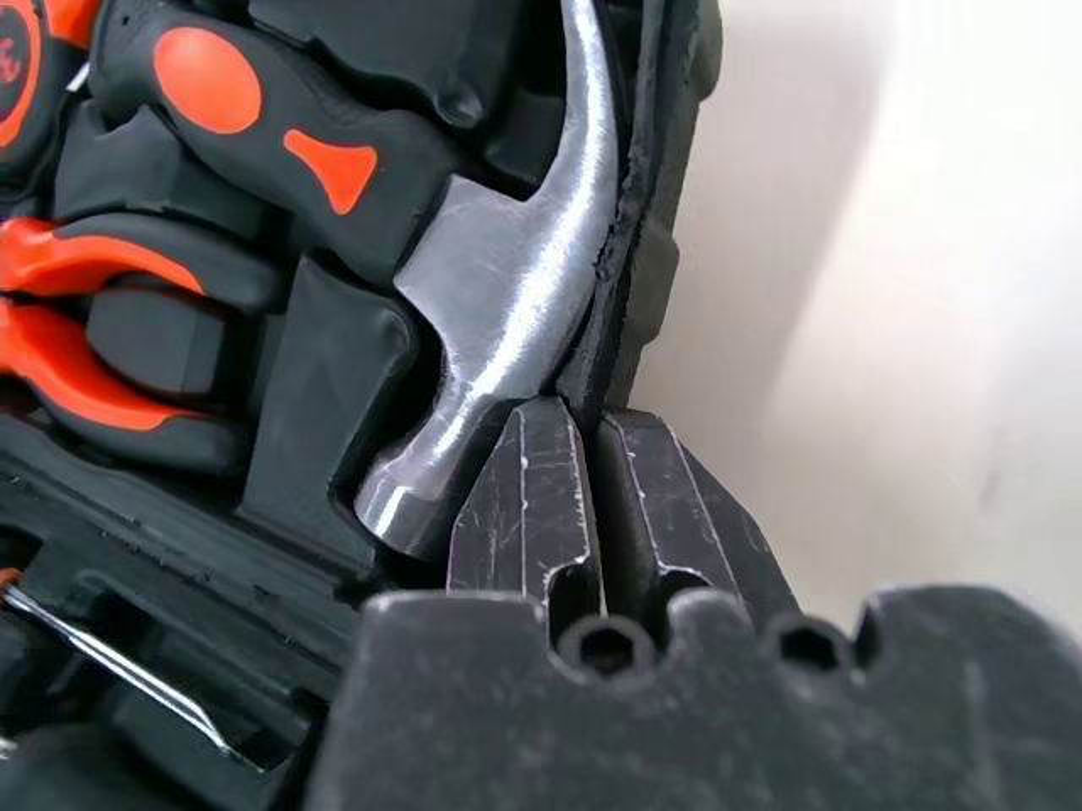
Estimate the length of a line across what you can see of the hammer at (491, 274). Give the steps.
True size ≈ 3.1 cm
Opposite edges: (423, 234), (579, 325)
Apparent size = √((579 − 423)² + (325 − 234)²) = 181 px
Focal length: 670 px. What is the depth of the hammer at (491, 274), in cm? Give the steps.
Depth = focal length × true size / apparent size = 670 × 3.1 / 181 = 11.5 cm
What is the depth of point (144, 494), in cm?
14.8
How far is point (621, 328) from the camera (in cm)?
10.6
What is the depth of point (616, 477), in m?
0.079
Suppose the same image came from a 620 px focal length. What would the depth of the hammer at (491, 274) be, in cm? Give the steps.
Depth = focal length × true size / apparent size = 620 × 3.1 / 181 = 10.6 cm
